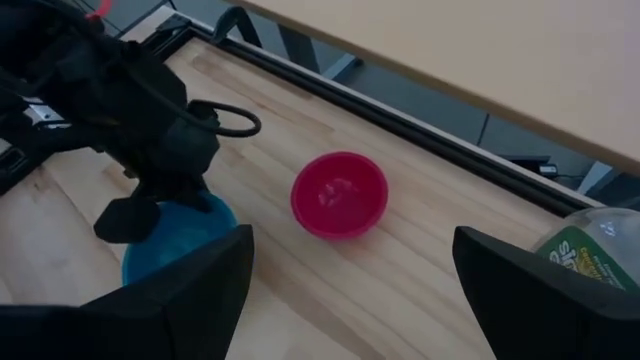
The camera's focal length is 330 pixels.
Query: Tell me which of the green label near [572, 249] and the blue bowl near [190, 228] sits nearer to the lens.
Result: The green label.
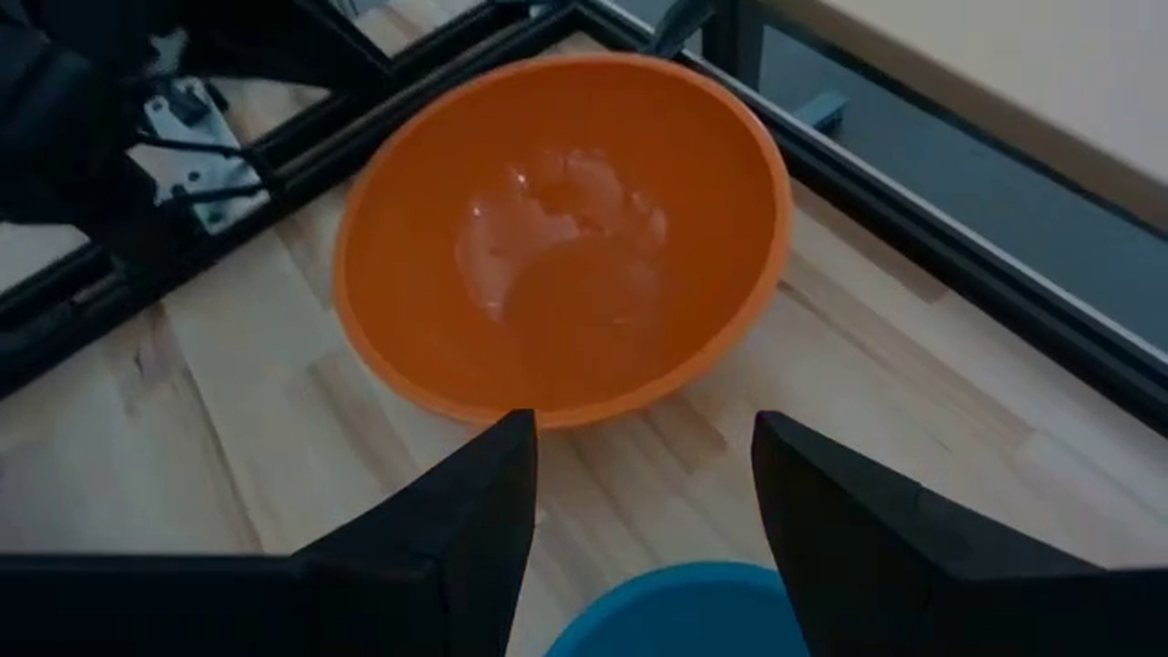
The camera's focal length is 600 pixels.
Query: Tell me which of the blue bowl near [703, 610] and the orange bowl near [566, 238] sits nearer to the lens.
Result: The blue bowl.
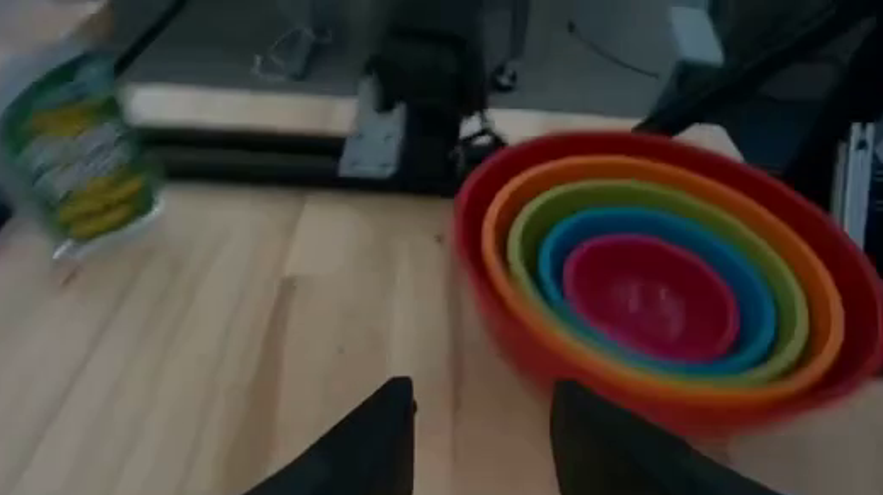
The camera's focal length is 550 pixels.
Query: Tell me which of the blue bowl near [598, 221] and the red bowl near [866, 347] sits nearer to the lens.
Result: The red bowl.
